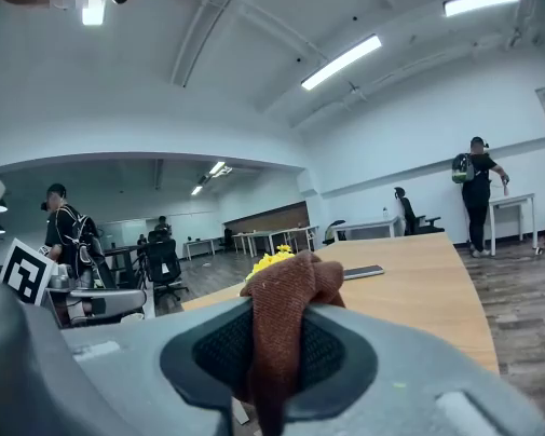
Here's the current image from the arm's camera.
Q: What's the camera's distance to the spot at column 307, row 169?
A: Roughly 3.7 m
Q: Could you estimate how far the spot at column 274, row 141 is from the camera?
A: Roughly 3.1 m
Q: Could you estimate how far the spot at column 212, row 235 is from the camera?
A: Roughly 6.1 m
Q: Tell me how far it is between the spot at column 281, row 91 and the spot at column 351, row 198.
A: Roughly 2.6 m
